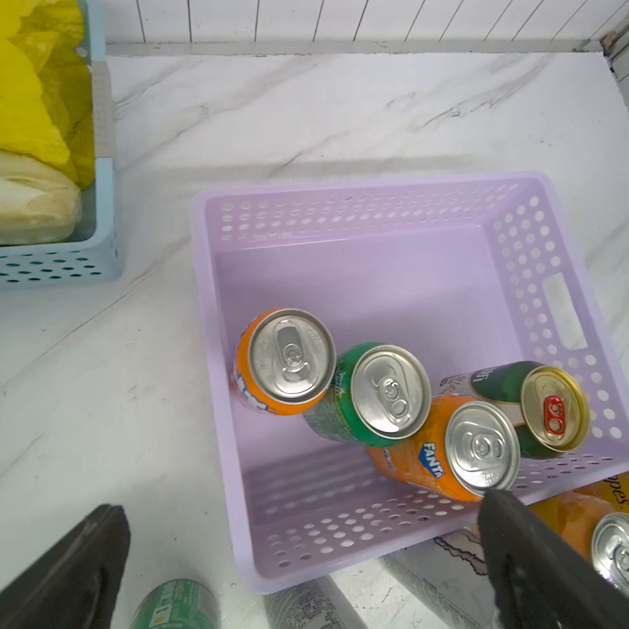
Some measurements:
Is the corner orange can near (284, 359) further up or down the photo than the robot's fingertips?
In the photo, the corner orange can near (284, 359) appears further up.

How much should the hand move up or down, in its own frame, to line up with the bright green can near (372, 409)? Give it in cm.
The up/down offset of the bright green can near (372, 409) from the tool axis, in the tool frame, is 5.6 centimetres down.

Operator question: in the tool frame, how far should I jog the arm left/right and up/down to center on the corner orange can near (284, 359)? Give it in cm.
It's 0.1 centimetres to the right and 2.8 centimetres down.

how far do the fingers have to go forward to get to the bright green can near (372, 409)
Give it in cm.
That'd be 10.5 centimetres.

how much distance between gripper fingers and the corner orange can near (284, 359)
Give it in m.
Something like 0.117 metres.

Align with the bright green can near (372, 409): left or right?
Confirmed: right.

